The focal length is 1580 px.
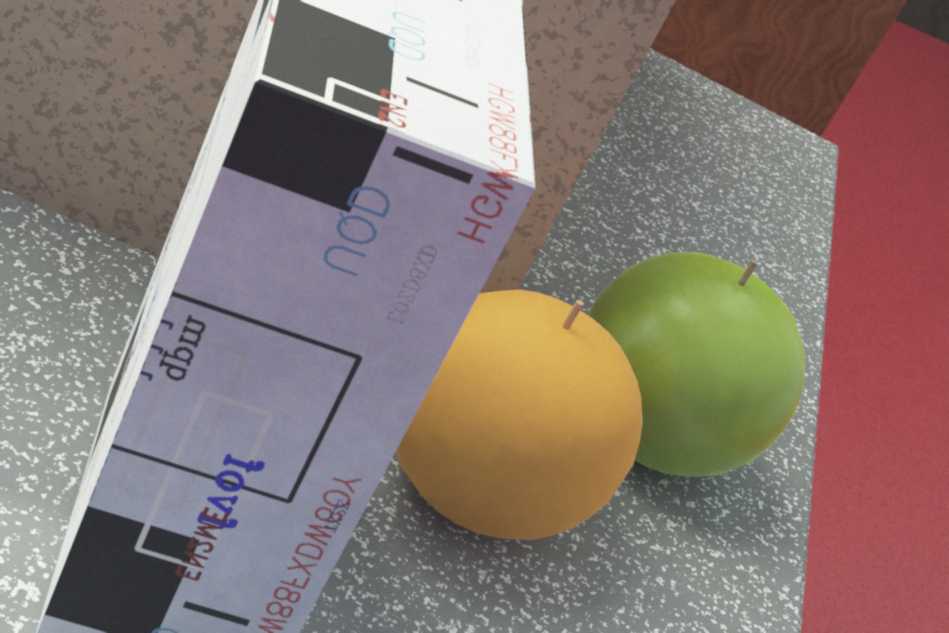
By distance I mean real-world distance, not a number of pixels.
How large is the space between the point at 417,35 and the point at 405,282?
60mm

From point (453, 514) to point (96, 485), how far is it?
144 millimetres

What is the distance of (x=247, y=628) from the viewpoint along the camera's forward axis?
0.408 meters

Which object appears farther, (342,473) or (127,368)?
(127,368)

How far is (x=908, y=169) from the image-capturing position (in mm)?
3226

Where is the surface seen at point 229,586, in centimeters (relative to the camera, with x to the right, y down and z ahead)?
(-6.2, 6.8, 39.9)

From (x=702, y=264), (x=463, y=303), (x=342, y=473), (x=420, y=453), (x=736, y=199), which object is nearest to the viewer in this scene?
(x=463, y=303)

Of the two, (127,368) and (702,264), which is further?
(702,264)

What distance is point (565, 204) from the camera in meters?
0.722

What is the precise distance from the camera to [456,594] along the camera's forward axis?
0.491m

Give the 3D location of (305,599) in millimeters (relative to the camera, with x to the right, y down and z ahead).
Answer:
(-43, 72, 402)

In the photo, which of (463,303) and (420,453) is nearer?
(463,303)

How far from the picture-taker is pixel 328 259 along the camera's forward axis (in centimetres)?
34.2

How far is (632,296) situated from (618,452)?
85mm

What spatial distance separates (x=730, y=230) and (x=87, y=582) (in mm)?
450

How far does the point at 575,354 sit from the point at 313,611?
0.110m

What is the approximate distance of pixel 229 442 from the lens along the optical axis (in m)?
0.372

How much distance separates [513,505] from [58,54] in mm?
213

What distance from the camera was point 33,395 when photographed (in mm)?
482

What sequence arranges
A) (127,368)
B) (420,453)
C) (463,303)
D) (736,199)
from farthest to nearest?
(736,199) > (420,453) > (127,368) > (463,303)

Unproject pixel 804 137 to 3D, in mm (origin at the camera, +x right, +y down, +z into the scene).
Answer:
(189, -103, 908)

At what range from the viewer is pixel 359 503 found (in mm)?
383

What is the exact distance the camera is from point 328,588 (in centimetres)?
47.0
